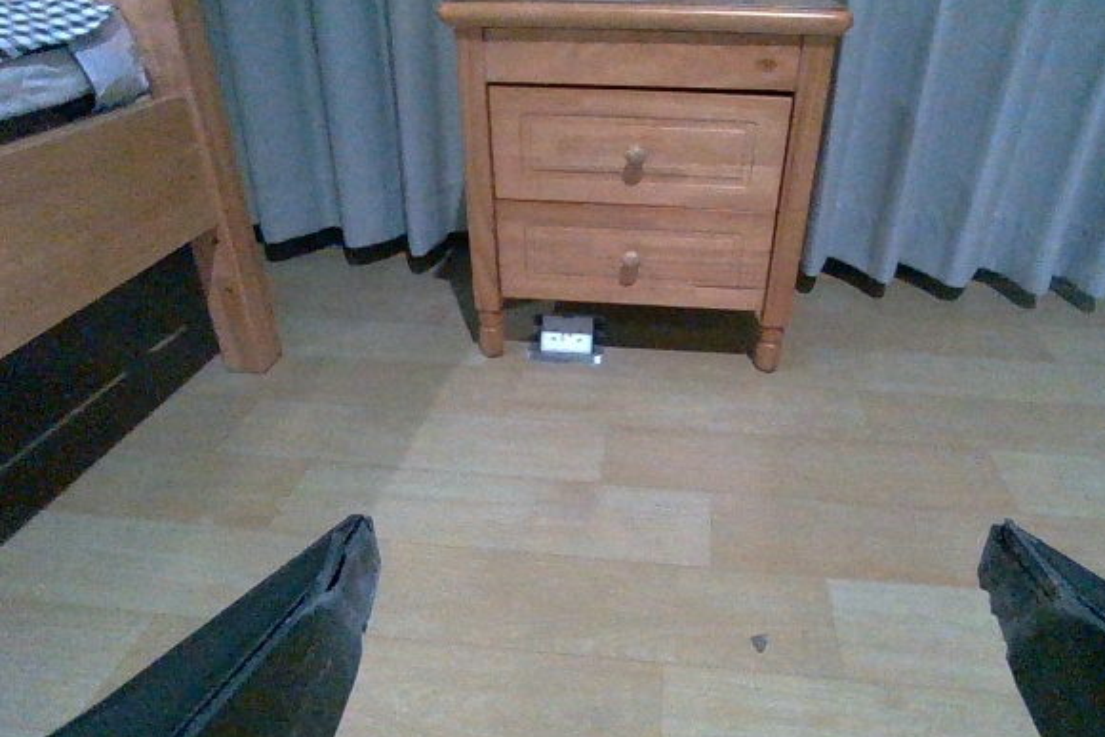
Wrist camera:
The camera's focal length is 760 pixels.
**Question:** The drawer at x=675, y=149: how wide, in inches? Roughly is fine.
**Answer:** That'd be about 5 in.

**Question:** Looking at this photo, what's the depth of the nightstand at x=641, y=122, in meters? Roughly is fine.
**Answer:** Maybe 0.92 m.

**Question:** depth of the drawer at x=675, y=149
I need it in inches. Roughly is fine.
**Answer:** Looks like 37 in.

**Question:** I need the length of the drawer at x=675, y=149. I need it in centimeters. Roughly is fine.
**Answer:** Maybe 36 cm.

